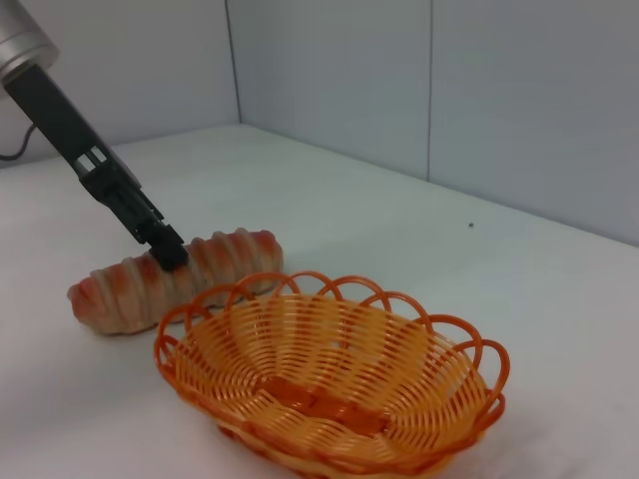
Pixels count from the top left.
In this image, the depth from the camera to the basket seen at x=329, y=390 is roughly 32.7 centimetres.
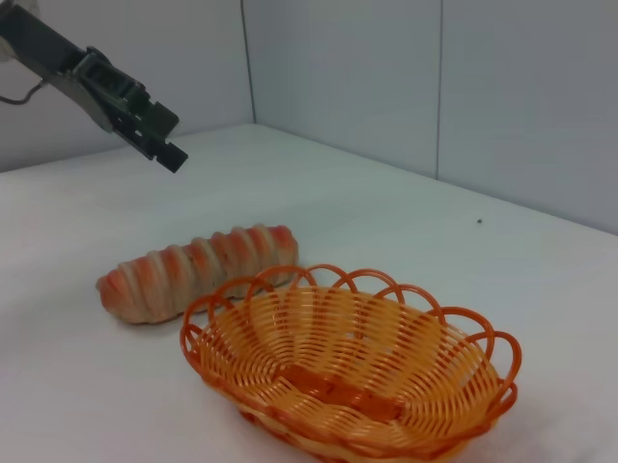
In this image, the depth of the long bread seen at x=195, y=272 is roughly 40.3 centimetres.
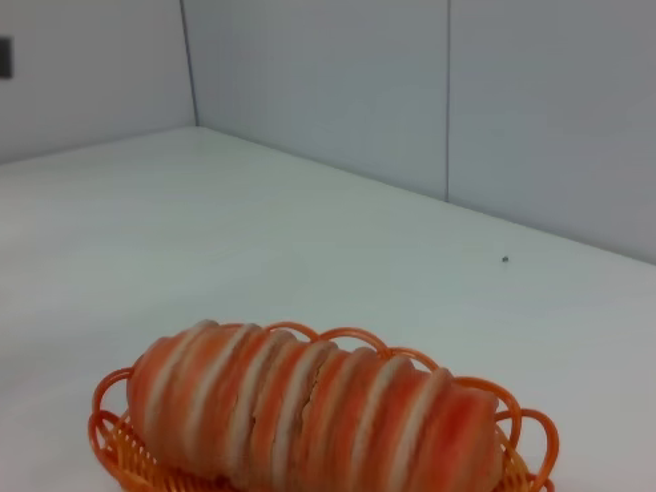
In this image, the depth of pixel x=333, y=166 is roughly 77.5 centimetres.
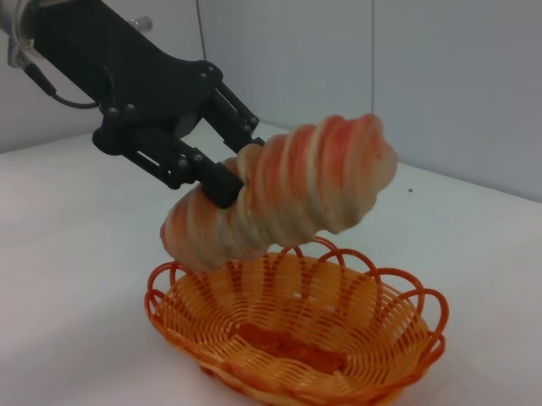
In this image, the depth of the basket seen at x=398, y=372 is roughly 27.3 centimetres.
